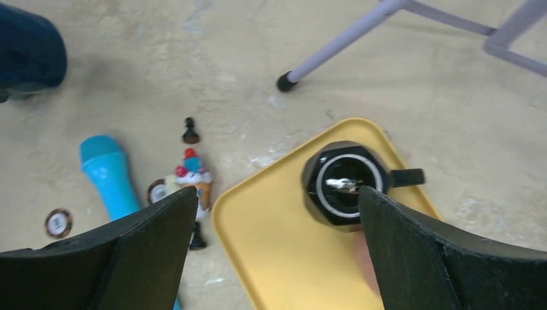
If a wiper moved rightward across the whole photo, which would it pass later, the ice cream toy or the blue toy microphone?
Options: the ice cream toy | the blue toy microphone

the ice cream toy

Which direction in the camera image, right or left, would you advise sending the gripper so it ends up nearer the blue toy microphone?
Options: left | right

left

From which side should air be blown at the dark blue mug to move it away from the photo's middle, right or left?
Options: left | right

right

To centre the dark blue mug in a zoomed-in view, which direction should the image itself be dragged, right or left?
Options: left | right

right

